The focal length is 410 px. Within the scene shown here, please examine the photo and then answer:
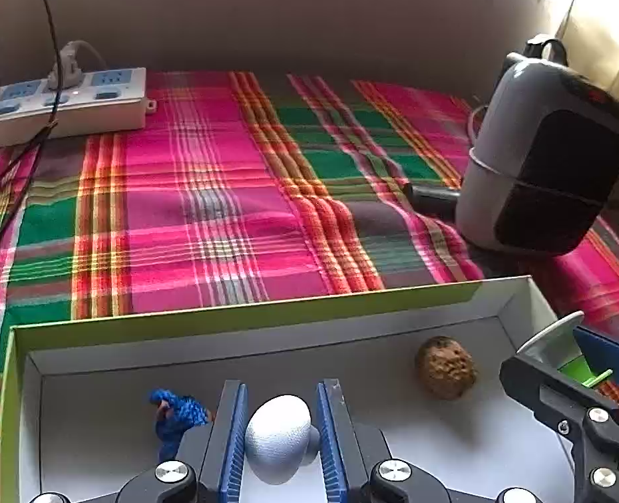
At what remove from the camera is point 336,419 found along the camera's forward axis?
94 mm

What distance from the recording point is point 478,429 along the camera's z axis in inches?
6.52

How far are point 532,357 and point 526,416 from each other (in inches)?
2.55

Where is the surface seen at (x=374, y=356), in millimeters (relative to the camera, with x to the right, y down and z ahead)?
(30, 47, 182)

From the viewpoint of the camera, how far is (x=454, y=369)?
0.529ft

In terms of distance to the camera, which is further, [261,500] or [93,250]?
[93,250]

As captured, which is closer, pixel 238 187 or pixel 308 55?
pixel 238 187

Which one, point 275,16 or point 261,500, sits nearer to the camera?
point 261,500

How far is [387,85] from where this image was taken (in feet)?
1.524

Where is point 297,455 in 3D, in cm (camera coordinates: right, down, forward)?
(-0.3, 5.3, 9.8)

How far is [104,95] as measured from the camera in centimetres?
26.2

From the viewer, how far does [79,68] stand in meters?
0.280

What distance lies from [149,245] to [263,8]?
0.355 m

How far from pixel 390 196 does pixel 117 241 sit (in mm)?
182

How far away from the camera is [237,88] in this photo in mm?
369

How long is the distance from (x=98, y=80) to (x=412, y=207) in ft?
0.875

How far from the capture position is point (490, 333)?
0.209 metres

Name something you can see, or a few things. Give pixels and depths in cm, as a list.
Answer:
- plaid cloth [213, 207]: 23.3 cm
- white power strip [27, 116]: 23.7 cm
- white tray [512, 301]: 20.7 cm
